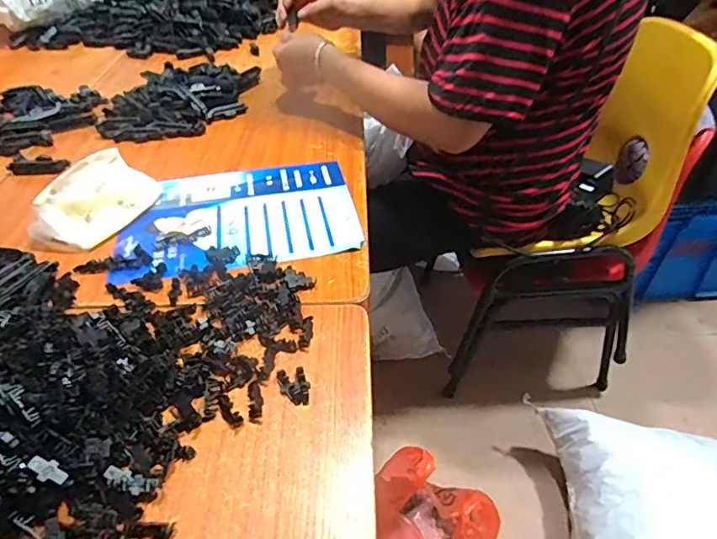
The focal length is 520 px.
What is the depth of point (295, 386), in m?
0.440
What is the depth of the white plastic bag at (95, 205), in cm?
61.8
